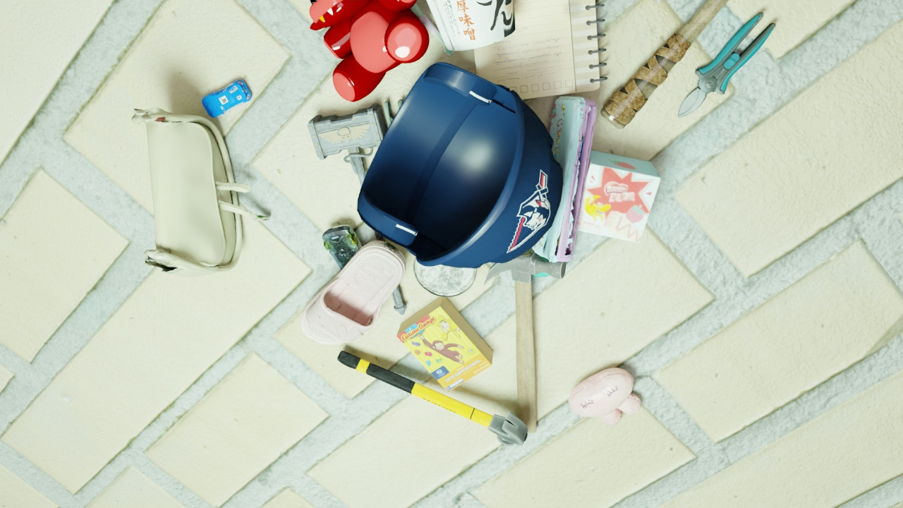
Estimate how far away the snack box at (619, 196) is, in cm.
86.4
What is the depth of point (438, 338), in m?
0.990
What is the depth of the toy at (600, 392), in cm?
101.4
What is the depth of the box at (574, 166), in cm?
84.6
